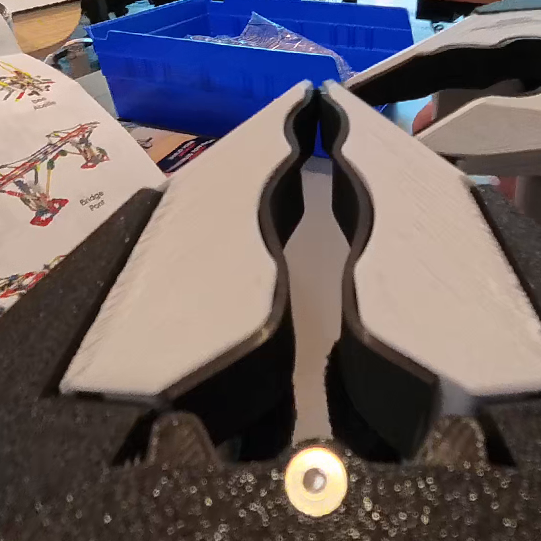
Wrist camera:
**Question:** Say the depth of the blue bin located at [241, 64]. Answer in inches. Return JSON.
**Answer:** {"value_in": 17.8}

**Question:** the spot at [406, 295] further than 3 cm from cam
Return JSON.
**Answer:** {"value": true}

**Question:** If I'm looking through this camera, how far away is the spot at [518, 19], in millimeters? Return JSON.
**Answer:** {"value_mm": 161}

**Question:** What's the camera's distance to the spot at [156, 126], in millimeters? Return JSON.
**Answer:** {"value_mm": 568}

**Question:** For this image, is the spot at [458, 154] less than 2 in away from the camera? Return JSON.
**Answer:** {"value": false}

